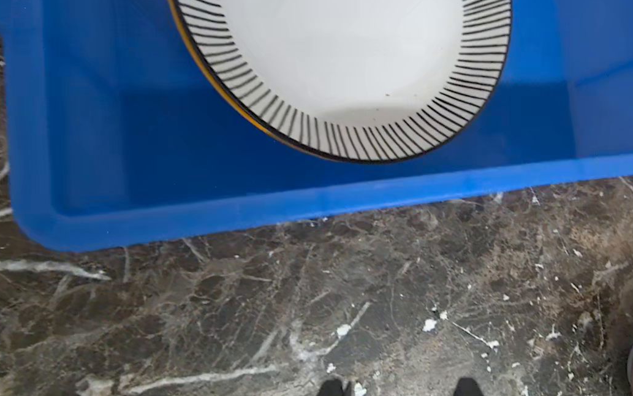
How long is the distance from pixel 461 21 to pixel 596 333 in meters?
0.268

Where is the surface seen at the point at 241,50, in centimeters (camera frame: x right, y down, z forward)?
(-3.8, -7.6, 23.3)

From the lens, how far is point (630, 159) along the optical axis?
0.216m

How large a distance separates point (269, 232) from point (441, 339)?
0.143 metres

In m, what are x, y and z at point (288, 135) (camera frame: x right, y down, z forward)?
(-0.012, -0.030, 0.215)

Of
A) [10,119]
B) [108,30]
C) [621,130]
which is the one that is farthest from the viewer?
[621,130]

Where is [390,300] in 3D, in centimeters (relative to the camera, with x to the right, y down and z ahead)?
(5.4, 6.7, 29.0)

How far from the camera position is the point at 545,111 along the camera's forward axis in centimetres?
31.0

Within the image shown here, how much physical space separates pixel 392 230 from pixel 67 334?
194 millimetres

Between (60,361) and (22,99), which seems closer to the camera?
(22,99)

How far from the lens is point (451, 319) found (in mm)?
298

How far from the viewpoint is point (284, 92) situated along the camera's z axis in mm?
238

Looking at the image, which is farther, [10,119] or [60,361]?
[60,361]

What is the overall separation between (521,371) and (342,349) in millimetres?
146

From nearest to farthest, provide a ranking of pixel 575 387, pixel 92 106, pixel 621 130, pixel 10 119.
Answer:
pixel 10 119 → pixel 92 106 → pixel 621 130 → pixel 575 387

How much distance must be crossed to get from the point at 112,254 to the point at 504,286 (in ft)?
0.869

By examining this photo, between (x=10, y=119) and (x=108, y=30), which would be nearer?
(x=10, y=119)

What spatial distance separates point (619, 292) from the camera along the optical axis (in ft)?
1.067

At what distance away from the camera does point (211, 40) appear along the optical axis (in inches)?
8.53

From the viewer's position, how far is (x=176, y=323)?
26.8 centimetres

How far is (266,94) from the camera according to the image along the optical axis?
0.231 metres

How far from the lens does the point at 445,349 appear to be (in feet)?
0.970

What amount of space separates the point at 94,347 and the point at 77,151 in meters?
0.118
